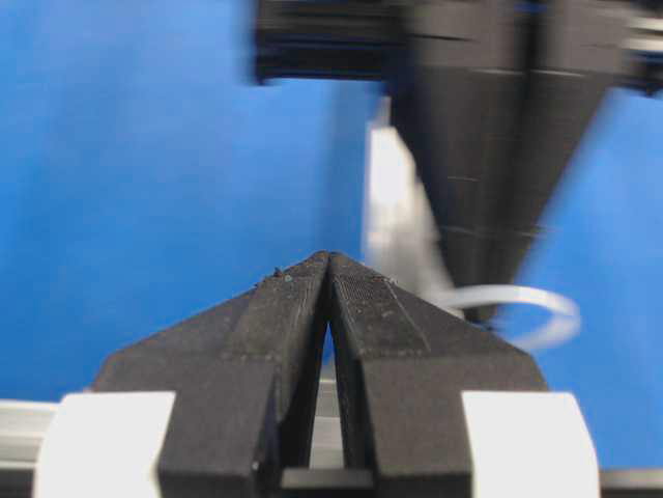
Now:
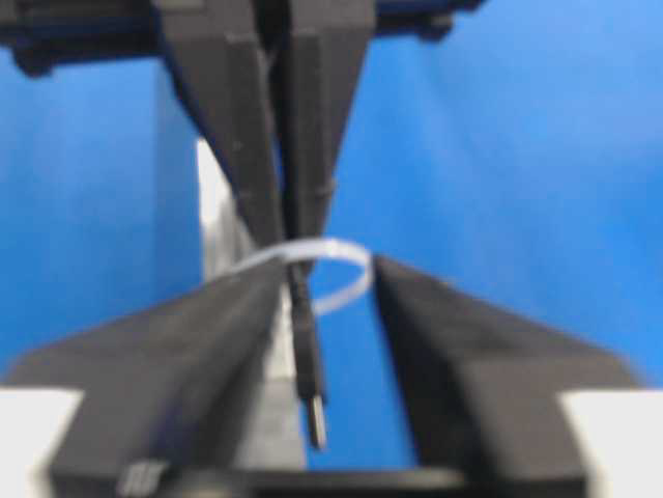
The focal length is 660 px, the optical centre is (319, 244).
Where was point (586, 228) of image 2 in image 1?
out of view
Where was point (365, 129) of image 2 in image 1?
hidden
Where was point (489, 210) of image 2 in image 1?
[656, 272]
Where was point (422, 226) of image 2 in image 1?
[584, 280]
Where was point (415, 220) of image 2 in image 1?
[578, 273]
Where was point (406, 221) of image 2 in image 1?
[568, 273]
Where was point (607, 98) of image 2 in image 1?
out of view
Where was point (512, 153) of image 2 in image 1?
out of view
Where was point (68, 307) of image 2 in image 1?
hidden
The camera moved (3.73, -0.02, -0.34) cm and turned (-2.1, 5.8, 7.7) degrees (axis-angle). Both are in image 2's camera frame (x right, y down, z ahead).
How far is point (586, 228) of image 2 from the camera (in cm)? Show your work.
Same point in image 1: out of view, so can't triangulate
Depth by eye ≈ 28.7 cm
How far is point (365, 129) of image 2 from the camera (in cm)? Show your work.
Same point in image 1: hidden, so can't triangulate
Depth by eye ≈ 31.1 cm
